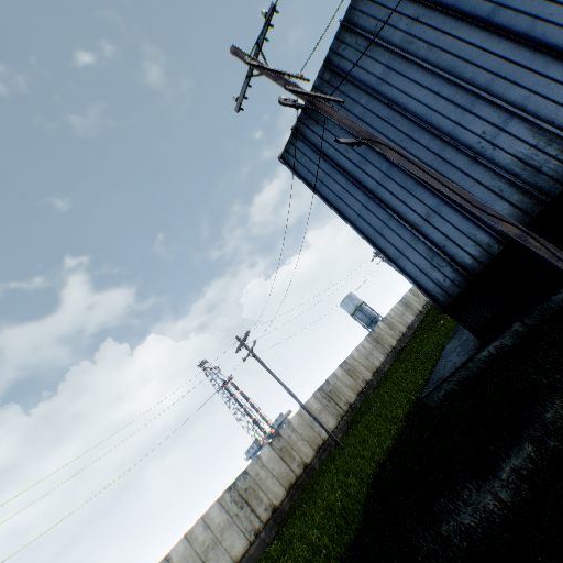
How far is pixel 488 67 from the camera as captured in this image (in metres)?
9.83

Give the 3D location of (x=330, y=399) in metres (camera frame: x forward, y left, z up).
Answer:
(29.88, -4.09, -9.68)

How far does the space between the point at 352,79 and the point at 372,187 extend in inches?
164

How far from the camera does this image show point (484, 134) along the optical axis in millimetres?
10186

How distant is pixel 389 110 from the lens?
1207 centimetres

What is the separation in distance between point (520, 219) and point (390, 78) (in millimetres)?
6342

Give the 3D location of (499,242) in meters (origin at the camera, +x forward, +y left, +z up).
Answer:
(10.38, -6.41, 1.18)

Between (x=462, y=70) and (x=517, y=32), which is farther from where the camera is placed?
(x=462, y=70)

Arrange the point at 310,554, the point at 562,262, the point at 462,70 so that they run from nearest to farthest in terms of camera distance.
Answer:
the point at 562,262
the point at 462,70
the point at 310,554

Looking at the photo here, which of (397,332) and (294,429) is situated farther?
(397,332)

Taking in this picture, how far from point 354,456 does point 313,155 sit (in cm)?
1411

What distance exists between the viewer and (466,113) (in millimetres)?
10417

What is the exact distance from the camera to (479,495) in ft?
22.7

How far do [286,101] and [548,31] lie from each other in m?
7.75

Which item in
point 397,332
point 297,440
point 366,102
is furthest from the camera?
point 397,332

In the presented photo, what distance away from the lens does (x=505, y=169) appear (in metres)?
9.98

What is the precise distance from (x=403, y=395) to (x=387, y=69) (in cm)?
1386

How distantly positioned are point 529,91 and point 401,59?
4.16 meters

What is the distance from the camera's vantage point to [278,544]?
16510 millimetres

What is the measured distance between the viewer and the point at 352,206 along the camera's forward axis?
45.2ft

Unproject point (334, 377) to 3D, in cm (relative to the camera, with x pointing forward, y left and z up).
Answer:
(3190, -477, -842)

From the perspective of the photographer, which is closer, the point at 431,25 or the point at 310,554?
the point at 431,25

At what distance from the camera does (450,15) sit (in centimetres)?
1029
